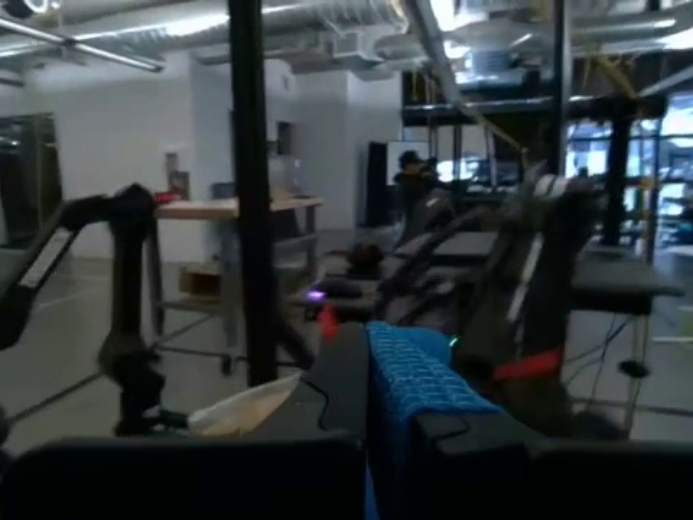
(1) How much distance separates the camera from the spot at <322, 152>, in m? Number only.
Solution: 5.309
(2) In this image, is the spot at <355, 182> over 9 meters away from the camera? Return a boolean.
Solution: false
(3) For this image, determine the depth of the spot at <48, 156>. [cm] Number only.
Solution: 508.1
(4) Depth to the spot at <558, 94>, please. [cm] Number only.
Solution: 86.6
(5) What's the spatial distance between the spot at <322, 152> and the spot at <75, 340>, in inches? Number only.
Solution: 125.9
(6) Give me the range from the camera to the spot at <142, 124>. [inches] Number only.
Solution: 200.4
